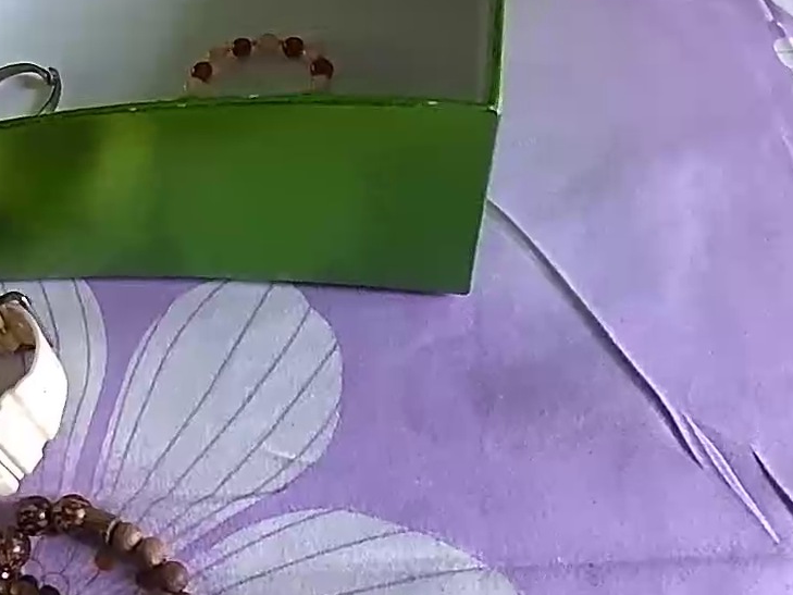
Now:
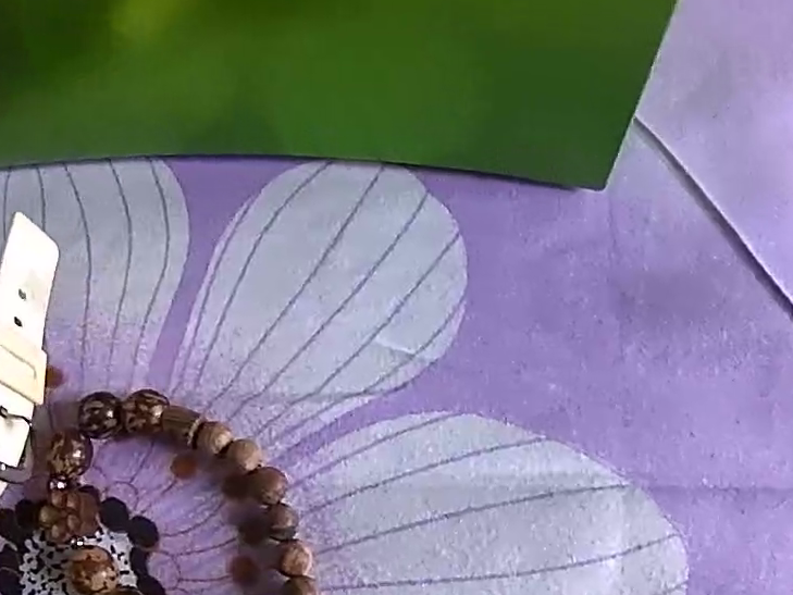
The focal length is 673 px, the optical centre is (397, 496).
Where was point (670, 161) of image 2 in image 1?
[536, 255]
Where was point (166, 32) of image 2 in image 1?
[71, 181]
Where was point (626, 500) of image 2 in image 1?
[481, 581]
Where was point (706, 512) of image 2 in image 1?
[559, 587]
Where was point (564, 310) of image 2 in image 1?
[428, 411]
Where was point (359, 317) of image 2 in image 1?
[248, 426]
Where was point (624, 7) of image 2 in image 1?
[450, 142]
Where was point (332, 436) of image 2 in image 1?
[225, 533]
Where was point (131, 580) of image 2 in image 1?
out of view
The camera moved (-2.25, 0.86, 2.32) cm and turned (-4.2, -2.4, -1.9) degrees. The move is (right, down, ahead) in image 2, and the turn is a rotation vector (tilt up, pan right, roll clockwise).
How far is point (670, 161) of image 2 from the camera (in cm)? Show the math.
In image 1: (536, 255)
Lens distortion: too large to triangulate
Depth by eye ≈ 15.4 cm
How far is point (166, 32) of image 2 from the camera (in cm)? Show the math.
In image 1: (71, 181)
Lens distortion: too large to triangulate
Depth by eye ≈ 11.0 cm
